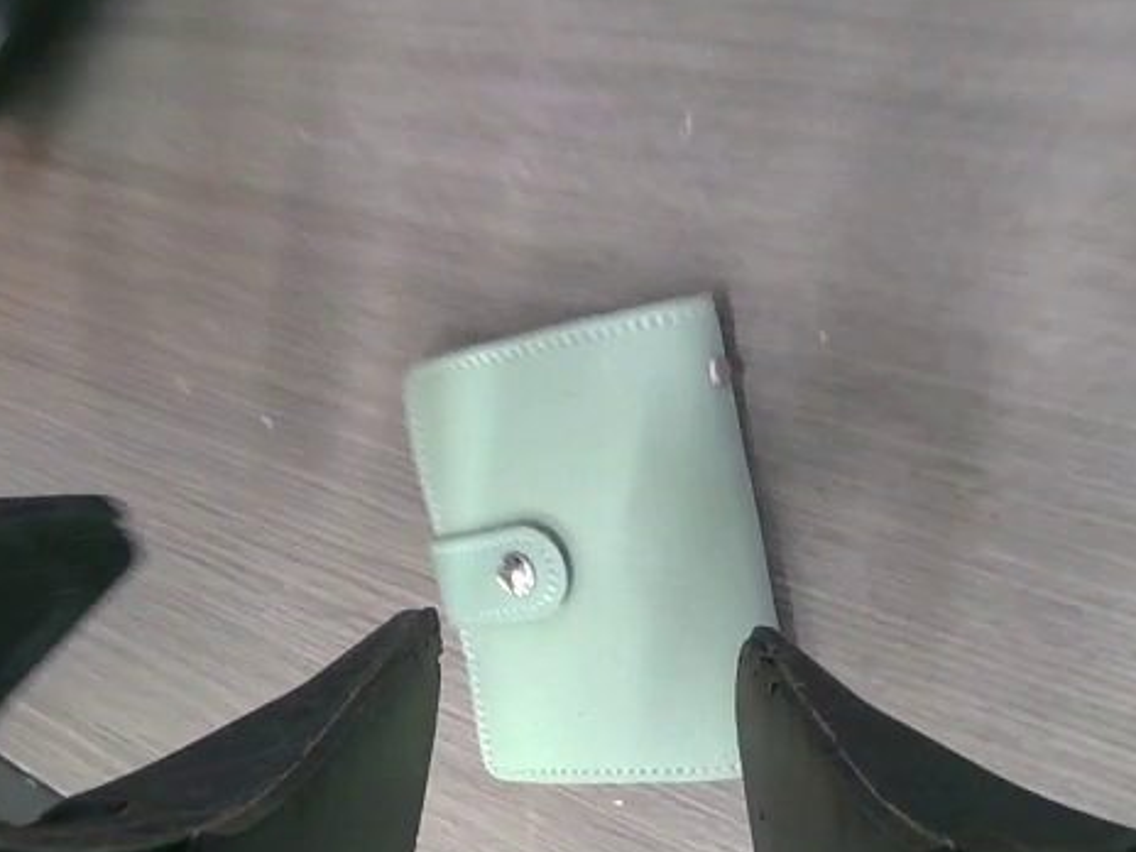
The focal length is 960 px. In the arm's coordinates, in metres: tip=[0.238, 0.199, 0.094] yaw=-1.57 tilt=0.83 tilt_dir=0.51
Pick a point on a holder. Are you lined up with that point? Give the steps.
Holder: pixel (598, 542)
Spot straight below the gripper: (726, 565)
Offset right in the image ≈ -0.027 m
Offset up in the image ≈ 0.003 m
Image right, in the arm's axes = (cos(yaw), sin(yaw)) = (cos(-1.57), sin(-1.57)) = (0.001, -1.000)
Image up, in the arm's axes = (-sin(yaw), cos(yaw)) = (1.000, 0.001)
Move = offset right × image right + offset up × image up = -0.027 × (0.001, -1.000) + 0.003 × (1.000, 0.001) = (0.003, 0.027) m
Target = tip + move = (0.238, 0.199) + (0.003, 0.027) = (0.241, 0.226) m
Distance to move = √(0.003² + 0.027²) = 0.027 m
Lined up (within 0.02 m)? 0.027 ≥ 0.02, so no
